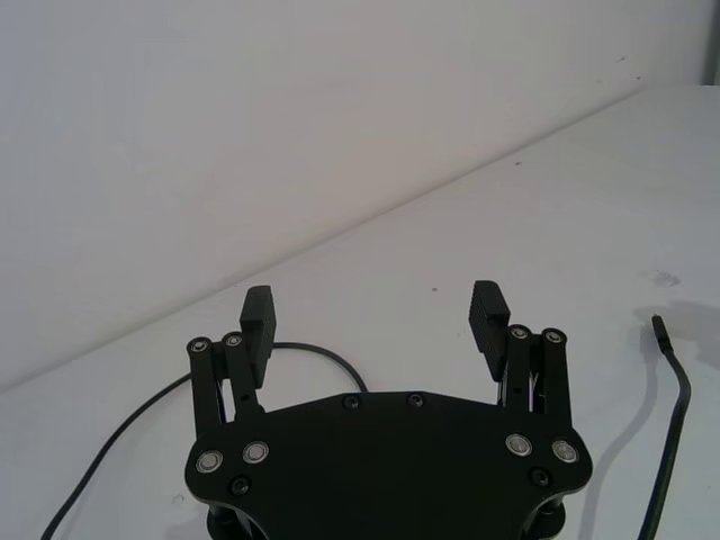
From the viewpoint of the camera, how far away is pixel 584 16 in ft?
2.112

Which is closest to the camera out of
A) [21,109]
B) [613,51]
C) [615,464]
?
[615,464]

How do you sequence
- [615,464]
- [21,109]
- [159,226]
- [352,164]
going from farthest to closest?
[352,164]
[159,226]
[21,109]
[615,464]

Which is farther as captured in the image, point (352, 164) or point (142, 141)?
point (352, 164)

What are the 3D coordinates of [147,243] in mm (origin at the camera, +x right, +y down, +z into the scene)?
(-199, -27, 415)

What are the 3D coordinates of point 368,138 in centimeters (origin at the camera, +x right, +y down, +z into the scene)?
(1.1, -15.6, 51.8)

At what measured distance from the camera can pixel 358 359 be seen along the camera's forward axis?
38.6cm

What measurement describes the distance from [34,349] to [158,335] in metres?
0.102

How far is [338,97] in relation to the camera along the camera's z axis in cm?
47.9

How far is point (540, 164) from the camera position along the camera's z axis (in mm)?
651

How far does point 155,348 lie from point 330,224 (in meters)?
0.231

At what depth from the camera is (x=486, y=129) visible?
0.625m

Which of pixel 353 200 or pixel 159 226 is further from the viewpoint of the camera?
pixel 353 200

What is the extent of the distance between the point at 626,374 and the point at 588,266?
0.147 meters

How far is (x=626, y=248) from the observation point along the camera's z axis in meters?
0.455

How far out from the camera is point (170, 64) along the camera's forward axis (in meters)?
0.381

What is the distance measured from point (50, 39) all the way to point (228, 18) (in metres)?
0.143

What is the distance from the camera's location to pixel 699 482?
0.247m

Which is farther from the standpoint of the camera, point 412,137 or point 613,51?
point 613,51

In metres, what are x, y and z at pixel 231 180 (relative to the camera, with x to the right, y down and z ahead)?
(-0.127, -0.091, 0.439)

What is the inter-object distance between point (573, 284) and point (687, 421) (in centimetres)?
16.2

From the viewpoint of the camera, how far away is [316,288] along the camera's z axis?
1.569 ft

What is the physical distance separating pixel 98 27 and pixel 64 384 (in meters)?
0.308
